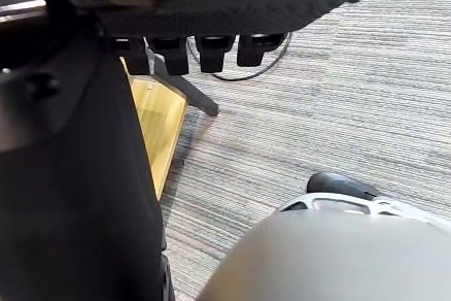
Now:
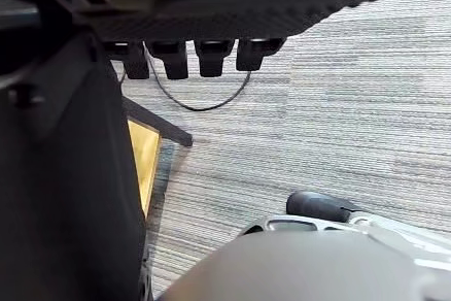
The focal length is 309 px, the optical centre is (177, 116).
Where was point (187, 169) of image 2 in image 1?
[210, 139]
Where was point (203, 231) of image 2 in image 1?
[219, 200]
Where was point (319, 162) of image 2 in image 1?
[348, 145]
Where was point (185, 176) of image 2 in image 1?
[207, 146]
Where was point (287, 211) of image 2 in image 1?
[308, 191]
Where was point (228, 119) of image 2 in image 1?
[257, 92]
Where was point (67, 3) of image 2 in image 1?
on the gripper
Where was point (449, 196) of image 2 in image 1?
out of view
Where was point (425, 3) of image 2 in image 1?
out of view
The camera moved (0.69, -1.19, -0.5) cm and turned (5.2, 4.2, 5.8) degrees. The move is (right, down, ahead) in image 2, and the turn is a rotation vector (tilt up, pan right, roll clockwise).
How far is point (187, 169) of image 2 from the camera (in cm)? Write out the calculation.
Same point in image 1: (210, 139)
Lens distortion: small
Corrected for the turn = (210, 139) rotated by (-5.2, -4.2, -5.8) degrees = (191, 165)
Parallax in x = 191 − 187 = 4 px, too small to triangulate
Depth by eye ≈ 65.6 cm
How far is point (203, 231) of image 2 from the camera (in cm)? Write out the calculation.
Same point in image 1: (219, 200)
Lens distortion: small
Corrected for the turn = (219, 200) rotated by (-5.2, -4.2, -5.8) degrees = (207, 226)
Parallax in y = 226 − 231 = -5 px, too small to triangulate
Depth by eye ≈ 60.9 cm
